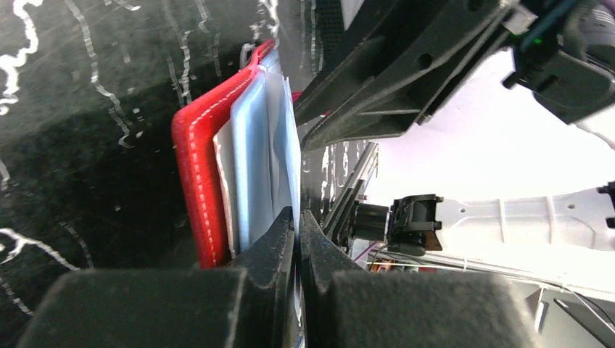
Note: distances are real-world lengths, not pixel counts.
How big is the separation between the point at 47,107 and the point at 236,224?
66 mm

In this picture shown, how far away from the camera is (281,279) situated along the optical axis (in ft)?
0.23

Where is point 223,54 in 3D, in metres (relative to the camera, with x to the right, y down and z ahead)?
(-0.042, -0.066, 0.168)

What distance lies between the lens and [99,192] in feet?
0.36

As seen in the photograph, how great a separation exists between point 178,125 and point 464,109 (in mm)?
704

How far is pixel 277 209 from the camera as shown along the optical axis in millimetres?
128

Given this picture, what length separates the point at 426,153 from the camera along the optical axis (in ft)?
2.42

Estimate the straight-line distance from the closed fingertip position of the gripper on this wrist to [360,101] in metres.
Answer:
0.08

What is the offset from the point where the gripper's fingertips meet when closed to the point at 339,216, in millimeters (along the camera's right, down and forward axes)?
(57, 41, 315)

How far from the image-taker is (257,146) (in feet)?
0.37

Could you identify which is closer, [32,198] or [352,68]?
[32,198]

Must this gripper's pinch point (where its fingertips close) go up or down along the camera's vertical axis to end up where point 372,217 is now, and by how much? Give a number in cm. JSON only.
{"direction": "down", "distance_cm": 4.8}

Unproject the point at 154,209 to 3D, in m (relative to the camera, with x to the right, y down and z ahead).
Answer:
(-0.063, 0.014, 0.134)

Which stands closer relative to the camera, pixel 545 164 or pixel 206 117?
pixel 206 117

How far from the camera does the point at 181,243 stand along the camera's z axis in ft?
0.50

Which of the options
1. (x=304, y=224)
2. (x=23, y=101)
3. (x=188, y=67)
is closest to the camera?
(x=23, y=101)

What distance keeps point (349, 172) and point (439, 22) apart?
1.211 ft

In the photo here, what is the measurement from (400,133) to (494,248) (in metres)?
0.32

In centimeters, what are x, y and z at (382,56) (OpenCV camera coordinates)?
(4.8, -7.1, 18.4)

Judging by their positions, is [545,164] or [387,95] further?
[545,164]

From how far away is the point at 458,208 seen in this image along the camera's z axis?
453 mm

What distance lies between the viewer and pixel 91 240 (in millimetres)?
108

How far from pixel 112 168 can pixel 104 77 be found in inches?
1.25

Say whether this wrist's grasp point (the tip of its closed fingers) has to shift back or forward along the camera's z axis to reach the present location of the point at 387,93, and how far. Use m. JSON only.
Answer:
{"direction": "forward", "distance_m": 0.027}

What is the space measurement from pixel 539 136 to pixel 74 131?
775mm

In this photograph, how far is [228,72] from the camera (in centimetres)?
17.4

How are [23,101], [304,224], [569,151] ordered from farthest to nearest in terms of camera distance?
[569,151] → [304,224] → [23,101]
